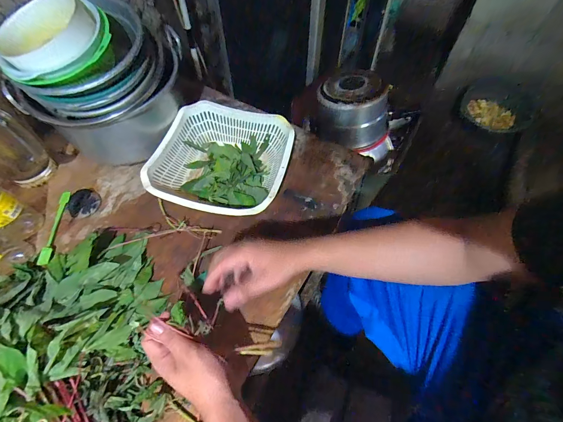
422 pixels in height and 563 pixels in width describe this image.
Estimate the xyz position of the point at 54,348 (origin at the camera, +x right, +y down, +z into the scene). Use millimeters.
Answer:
(-312, 188, 379)

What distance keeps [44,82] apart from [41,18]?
0.152 metres

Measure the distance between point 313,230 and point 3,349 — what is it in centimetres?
51.5

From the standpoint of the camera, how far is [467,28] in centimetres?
131.5

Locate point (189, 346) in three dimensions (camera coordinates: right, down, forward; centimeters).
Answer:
(-12.0, 17.5, 35.8)

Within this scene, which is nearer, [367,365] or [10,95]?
[10,95]

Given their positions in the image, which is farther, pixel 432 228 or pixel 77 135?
pixel 77 135

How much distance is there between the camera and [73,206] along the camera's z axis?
610 millimetres

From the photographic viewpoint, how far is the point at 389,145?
1018mm

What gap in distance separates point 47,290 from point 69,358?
0.125 metres

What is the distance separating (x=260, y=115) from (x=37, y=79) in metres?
0.410

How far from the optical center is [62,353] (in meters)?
0.400

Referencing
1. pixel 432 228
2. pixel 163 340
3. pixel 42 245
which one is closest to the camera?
pixel 163 340

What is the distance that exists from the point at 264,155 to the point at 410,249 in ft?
1.379

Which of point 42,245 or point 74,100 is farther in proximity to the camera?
point 42,245

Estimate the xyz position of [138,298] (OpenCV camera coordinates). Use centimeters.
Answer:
(-26.6, 16.2, 51.4)

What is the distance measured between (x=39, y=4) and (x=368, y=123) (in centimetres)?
81.5

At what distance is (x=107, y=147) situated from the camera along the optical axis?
63.1cm

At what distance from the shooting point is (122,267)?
1.715 ft

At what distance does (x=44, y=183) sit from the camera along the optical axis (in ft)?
2.126

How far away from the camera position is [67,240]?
1.887 feet

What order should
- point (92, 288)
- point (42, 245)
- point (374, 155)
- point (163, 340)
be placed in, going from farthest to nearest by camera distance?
point (374, 155) → point (42, 245) → point (92, 288) → point (163, 340)

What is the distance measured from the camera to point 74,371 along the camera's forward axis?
0.395 meters
